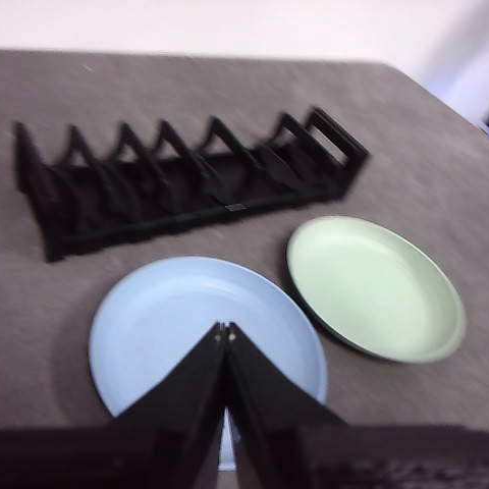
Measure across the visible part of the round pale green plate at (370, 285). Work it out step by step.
Real size ≈ 20.4 cm
Edges: (295, 230), (454, 349)
Size in the image = √((454 − 295)² + (349 − 230)²) = 199 px
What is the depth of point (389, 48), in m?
1.09
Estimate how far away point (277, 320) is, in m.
0.44
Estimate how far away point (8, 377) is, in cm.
34.8
